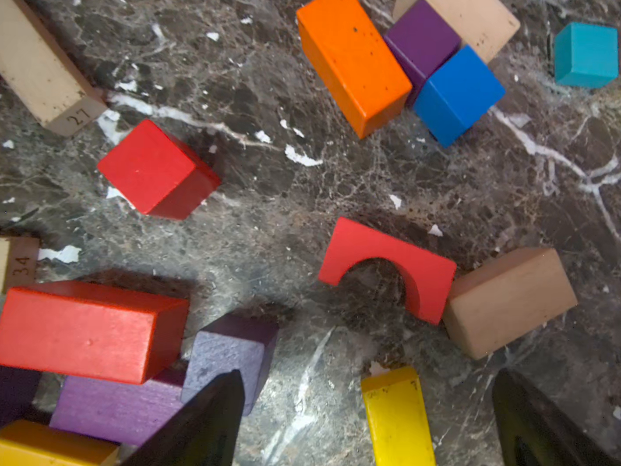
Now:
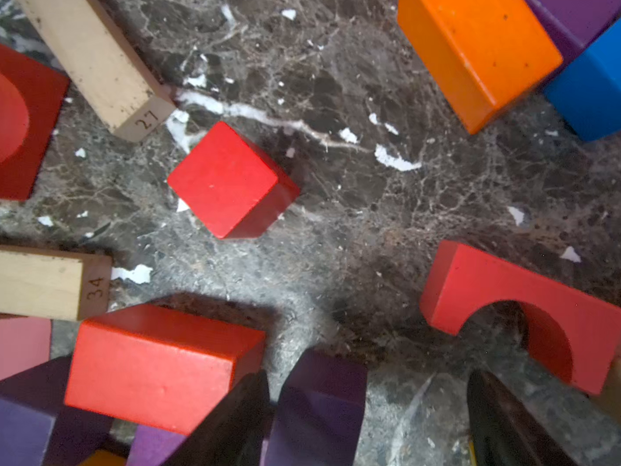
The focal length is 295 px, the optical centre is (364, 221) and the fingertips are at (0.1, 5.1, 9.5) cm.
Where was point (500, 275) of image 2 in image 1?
[368, 239]
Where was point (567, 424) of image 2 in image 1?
[435, 360]
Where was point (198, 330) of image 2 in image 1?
[124, 295]
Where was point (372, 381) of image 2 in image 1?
[283, 337]
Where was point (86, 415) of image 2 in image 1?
[12, 375]
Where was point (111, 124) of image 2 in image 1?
[42, 118]
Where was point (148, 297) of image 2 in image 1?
[75, 275]
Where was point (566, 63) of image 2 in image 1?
[417, 89]
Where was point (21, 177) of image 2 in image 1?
out of view
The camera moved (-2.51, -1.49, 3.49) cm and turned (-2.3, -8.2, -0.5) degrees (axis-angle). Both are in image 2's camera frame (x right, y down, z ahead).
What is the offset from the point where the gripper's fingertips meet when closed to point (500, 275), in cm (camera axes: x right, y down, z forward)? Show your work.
Same point in image 1: (368, 239)
Lens distortion: small
With the camera's turn undone = (368, 239) rotated by (2.3, 8.2, 0.5) degrees = (410, 227)
Parallax in x = 410 - 500 = -90 px
Pixels from centre = 410 - 364 = 46 px
Depth = (focal length * move right - pixels from centre * move ahead) / parallax = (295 * (-2.51) - 46 * 3.49) / (-90) = (-740.45 - 160.54) / (-90) = -900.99 / (-90) = 10.0 cm
Right of the camera = (x - centre x) * depth / focal length = (500 - 364) * 10.0 / 295 = 4.6 cm
Down from the camera = (y - centre y) * depth / focal length = (275 - 221) * 10.0 / 295 = 1.8 cm
Offset = (right, down, depth) - fingertips = (4.6, 1.8, 10.0) - (0.1, 5.1, 9.5) = (4.5, -3.3, 0.5) cm
Is that point where the fingertips would close? no
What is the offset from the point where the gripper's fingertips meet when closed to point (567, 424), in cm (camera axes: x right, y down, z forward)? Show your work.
Same point in image 1: (435, 360)
Lens distortion: small
With the camera's turn undone = (435, 360) rotated by (2.3, 8.2, 0.5) degrees = (479, 353)
Parallax in x = 479 - 567 = -88 px
Pixels from centre = 479 - 364 = 115 px
Depth = (focal length * move right - pixels from centre * move ahead) / parallax = (295 * (-2.51) - 115 * 3.49) / (-88) = (-740.45 - 401.35) / (-88) = -1141.8 / (-88) = 13.0 cm
Right of the camera: about 9.0 cm
Down from the camera: about 8.3 cm
Offset = (right, down, depth) - fingertips = (9.0, 8.3, 13.0) - (0.1, 5.1, 9.5) = (8.9, 3.2, 3.5) cm
Is that point where the fingertips would close? no
